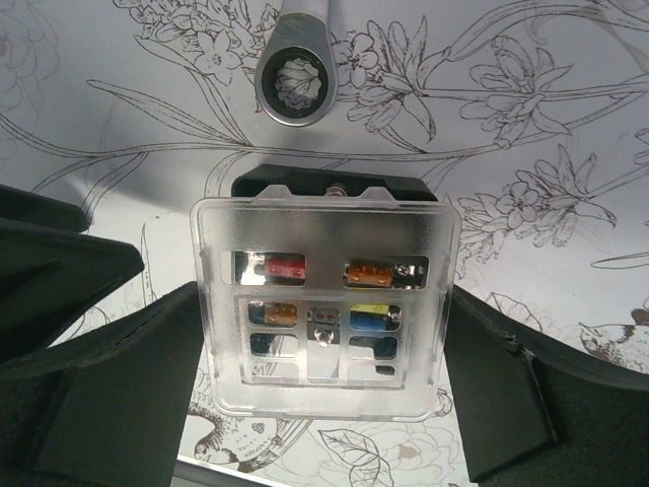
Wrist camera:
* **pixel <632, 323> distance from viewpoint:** 204 mm
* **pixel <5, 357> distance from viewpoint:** 137 mm
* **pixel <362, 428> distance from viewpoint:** 243 mm
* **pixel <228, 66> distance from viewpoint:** 179 mm
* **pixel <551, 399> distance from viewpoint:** 76 mm
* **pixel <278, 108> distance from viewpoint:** 174 mm
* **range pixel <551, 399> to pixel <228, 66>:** 175 mm
